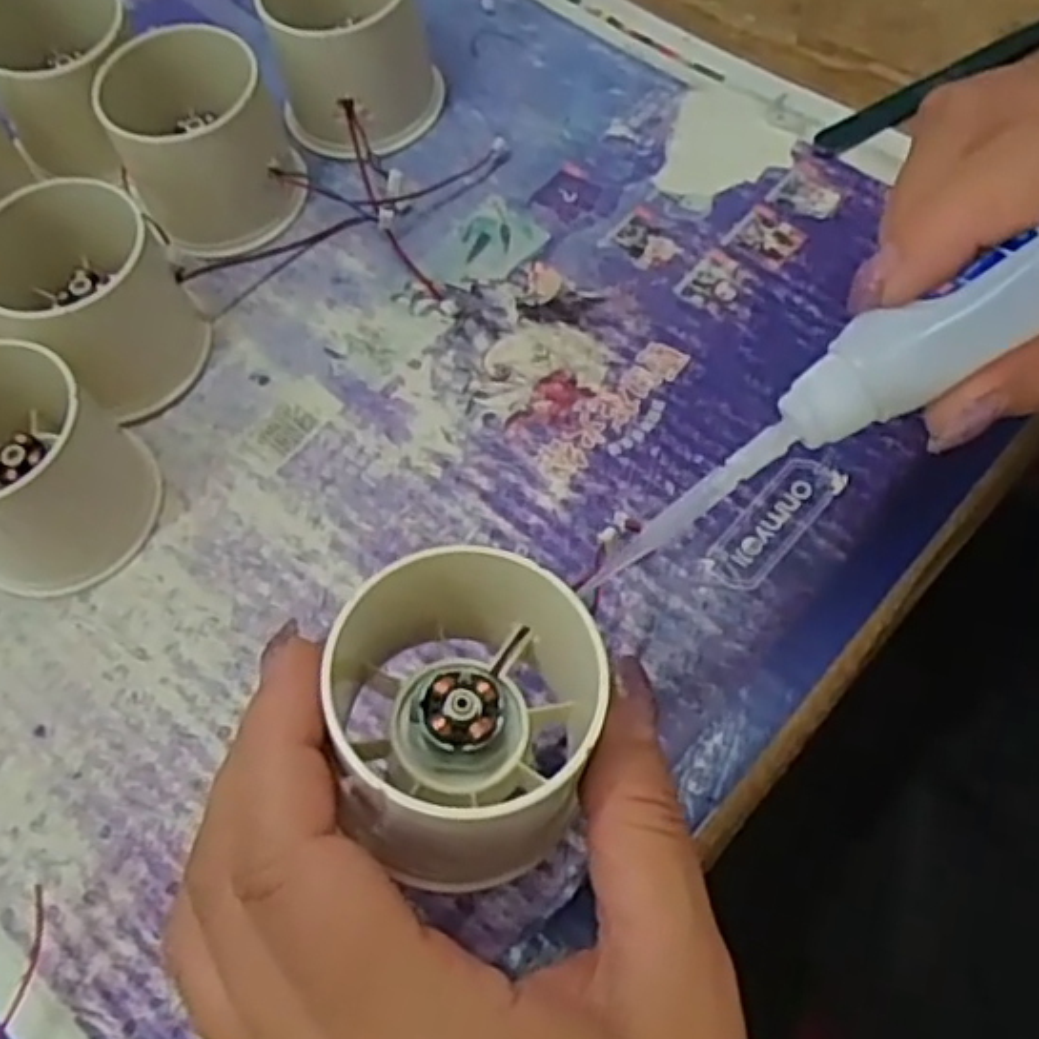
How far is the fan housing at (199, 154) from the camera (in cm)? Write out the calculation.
Edges: (151, 29), (251, 250)
Real size ≈ 7.9 cm
Apparent size = √((251 - 151)² + (250 - 29)²) = 243 px
Focal length ≈ 1060 px
Depth = focal length × real size / apparent size = 1060 × 7.9 / 243 = 34.5 cm
